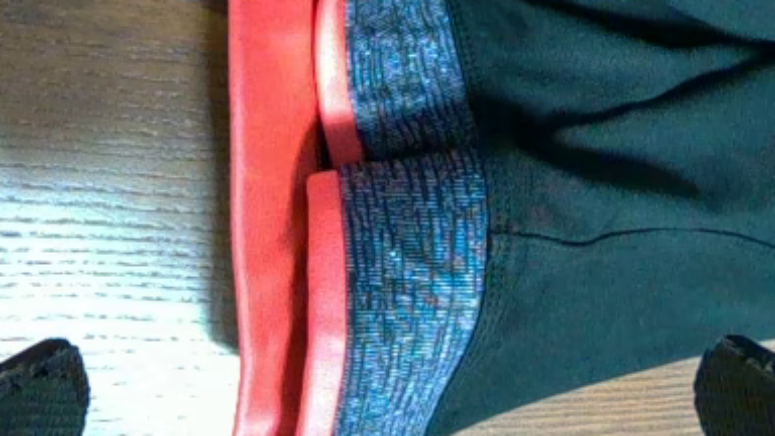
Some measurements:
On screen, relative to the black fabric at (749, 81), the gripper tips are lower.
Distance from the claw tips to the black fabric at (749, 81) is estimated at 18.9 centimetres.
